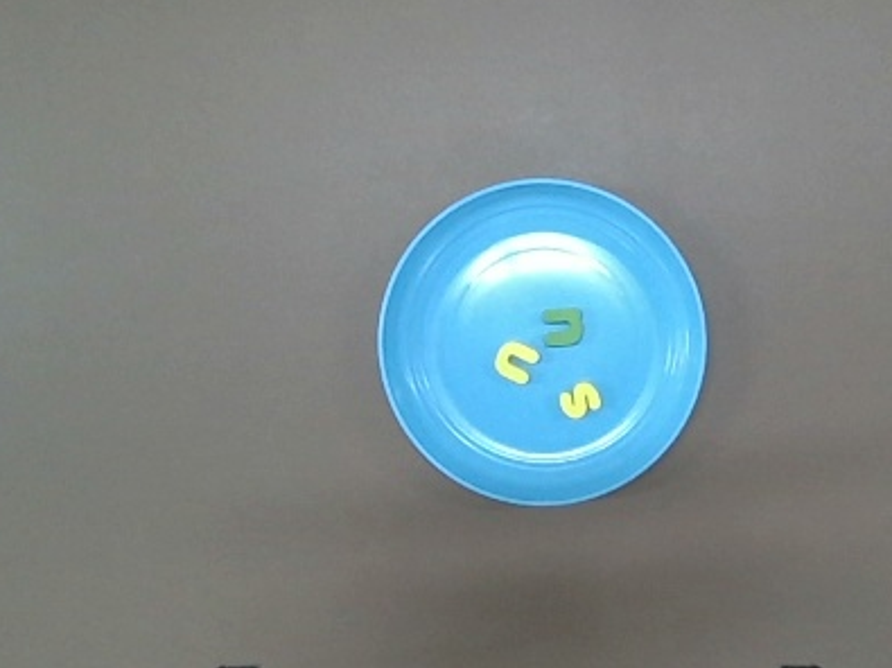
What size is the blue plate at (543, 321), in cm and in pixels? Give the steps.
True span ≈ 19.6 cm
Opposite edges: (380, 343), (705, 343)
Span in the image = 705 − 380 = 325 px
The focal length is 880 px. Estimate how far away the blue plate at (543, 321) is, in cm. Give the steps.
Distance from the camera = focal length × true span ÷ span in the image = 880 × 19.6 ÷ 325 = 53.1 cm
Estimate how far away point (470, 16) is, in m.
0.54
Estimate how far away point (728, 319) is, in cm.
55.1
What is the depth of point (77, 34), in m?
0.53
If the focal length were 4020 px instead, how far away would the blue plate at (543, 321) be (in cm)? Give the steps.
Distance from the camera = focal length × true span ÷ span in the image = 4020 × 19.6 ÷ 325 = 242.4 cm
